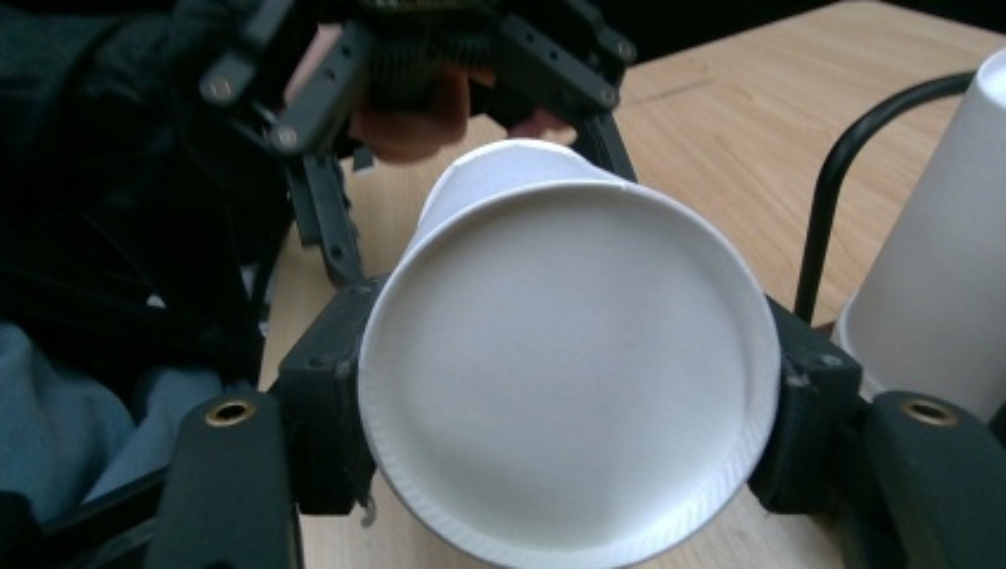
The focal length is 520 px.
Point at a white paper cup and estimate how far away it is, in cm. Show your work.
Location: (570, 354)
Endpoints: (388, 285), (753, 467)
Size in the image = √((753 - 388)² + (467 - 285)²) = 408 px
Actual size ≈ 5.4 cm
Depth = focal length × actual size / size in the image = 520 × 5.4 / 408 = 6.9 cm
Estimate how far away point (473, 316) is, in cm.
6.8
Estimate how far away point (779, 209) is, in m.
0.316
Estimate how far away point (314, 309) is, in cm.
34.7
